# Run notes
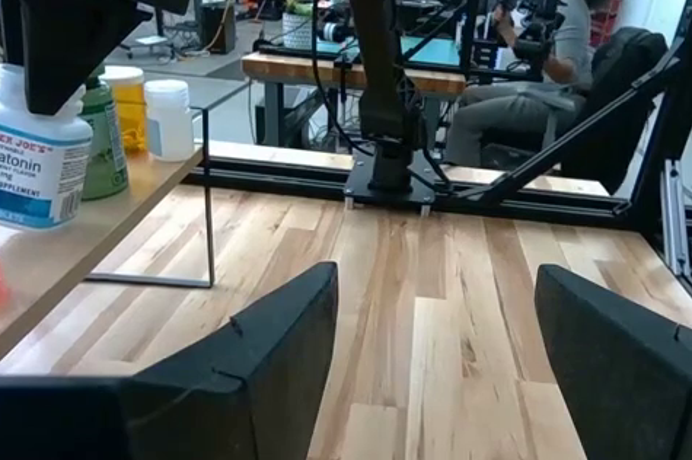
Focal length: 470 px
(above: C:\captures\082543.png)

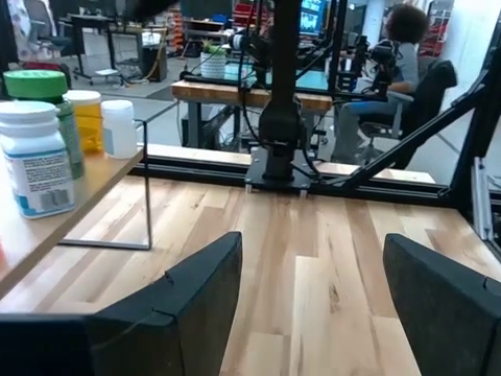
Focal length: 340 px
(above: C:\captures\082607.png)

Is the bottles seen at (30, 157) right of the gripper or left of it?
Hmm, left.
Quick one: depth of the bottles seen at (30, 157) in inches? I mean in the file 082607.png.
That's 9.8 inches.
